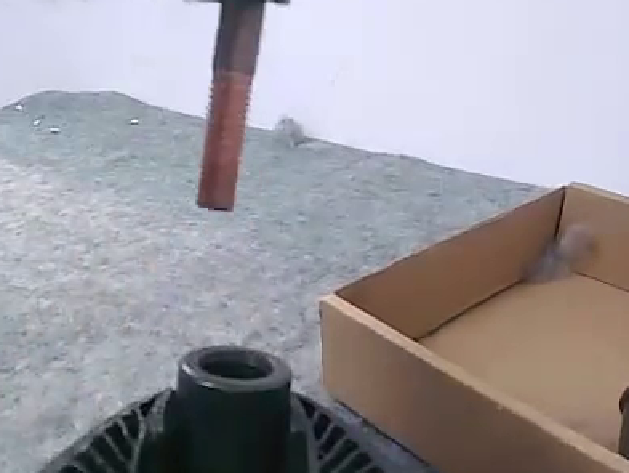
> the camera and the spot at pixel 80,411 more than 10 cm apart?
Yes.
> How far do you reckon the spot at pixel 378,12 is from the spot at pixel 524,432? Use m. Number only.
0.349
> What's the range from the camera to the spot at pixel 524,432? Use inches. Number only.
7.8
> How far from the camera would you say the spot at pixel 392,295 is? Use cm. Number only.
27.7
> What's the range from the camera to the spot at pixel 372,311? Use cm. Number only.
27.1
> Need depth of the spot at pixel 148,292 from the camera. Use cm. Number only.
34.0
